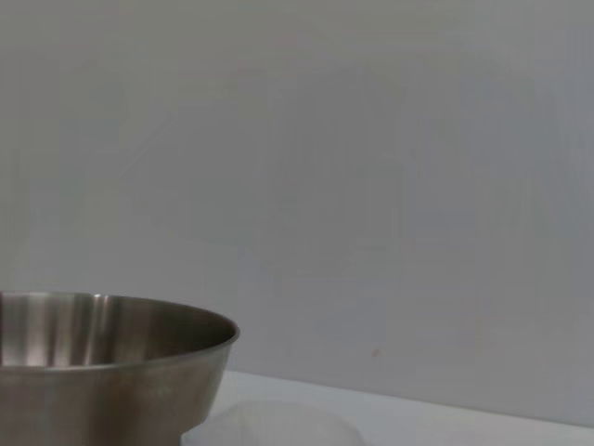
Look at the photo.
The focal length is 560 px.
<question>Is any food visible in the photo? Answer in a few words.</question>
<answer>No, none visible</answer>
<question>Say which is more distant from the camera: the spot at (395,174) or the bowl @ (103,367).</question>
<answer>the spot at (395,174)</answer>
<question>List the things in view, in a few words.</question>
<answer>Metal bowl, pale rounded shape, white surface, plain wall</answer>
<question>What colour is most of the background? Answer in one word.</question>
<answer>Grey</answer>
<question>How distant is the spot at (148,16) from the bowl @ (103,367)?</question>
<answer>43.5 cm</answer>
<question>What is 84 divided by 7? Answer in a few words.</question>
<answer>12</answer>
